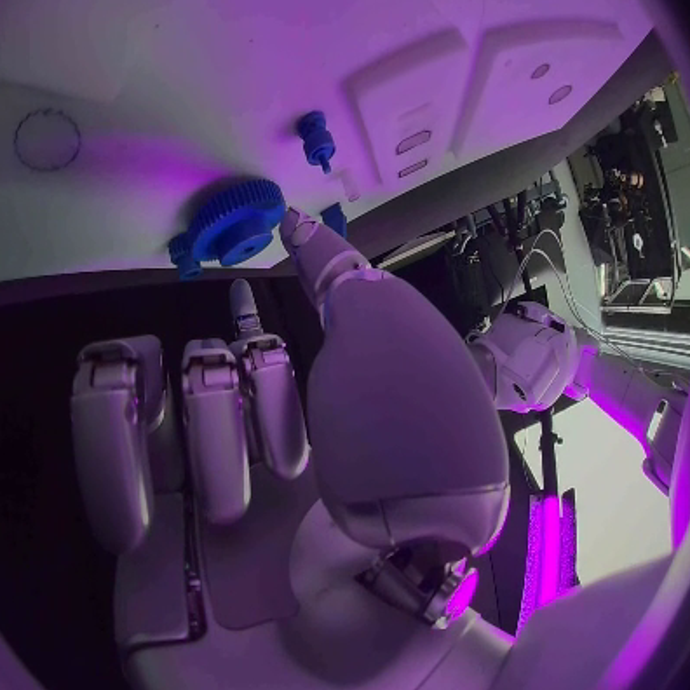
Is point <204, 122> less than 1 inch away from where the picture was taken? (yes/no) No
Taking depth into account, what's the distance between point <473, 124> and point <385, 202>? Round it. distance from point <473, 124> to point <385, 202> is roughly 5 inches
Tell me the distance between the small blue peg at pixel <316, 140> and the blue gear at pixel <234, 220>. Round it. A straight line from the small blue peg at pixel <316, 140> to the blue gear at pixel <234, 220> would be 2 inches long.
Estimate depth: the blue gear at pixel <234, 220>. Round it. The distance from the camera to the blue gear at pixel <234, 220> comes out to 4 inches.
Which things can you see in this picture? I can see a robot hand with several fingers, some blue gear-like parts, a pale surface with moulded shapes, a white robot arm or joint, cables and a glowing purple strip.
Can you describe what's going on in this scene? A robot hand is close to a pale surface that has a few toothed plastic parts on it, with its thumb near the biggest one. Purple light tints much of the view, and on the right there are cables, another piece of white robotic hardware and a cluttered background.
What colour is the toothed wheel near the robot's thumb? It is blue.
